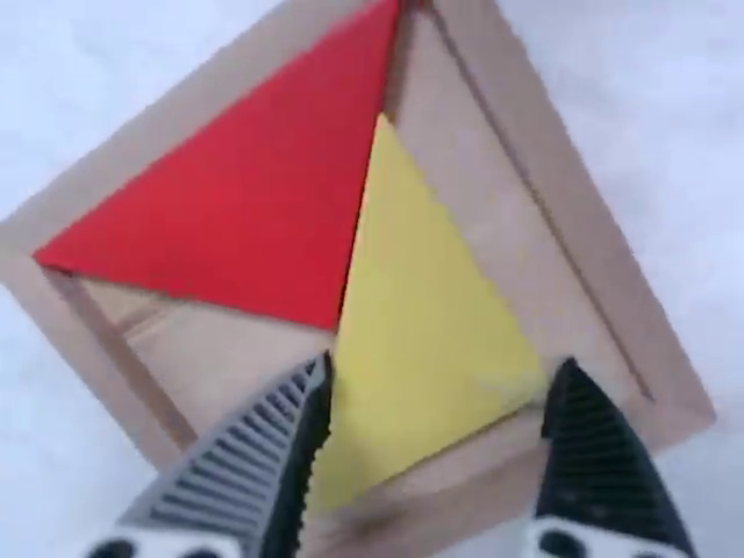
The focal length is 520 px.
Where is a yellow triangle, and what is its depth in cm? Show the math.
Pixel: (426, 337)
Edges: (342, 315), (535, 351)
Apparent span = √((535 - 342)² + (351 - 315)²) = 196 px
Actual span ≈ 4.4 cm
Distance from the camera = focal length × actual span / apparent span = 520 × 4.4 / 196 = 11.7 cm
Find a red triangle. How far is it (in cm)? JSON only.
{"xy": [233, 222], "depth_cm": 11.2}
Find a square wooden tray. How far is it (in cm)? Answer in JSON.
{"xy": [106, 337], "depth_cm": 12.4}
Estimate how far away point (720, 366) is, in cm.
11.3
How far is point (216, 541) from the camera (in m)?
0.073
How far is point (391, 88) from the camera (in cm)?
10.5
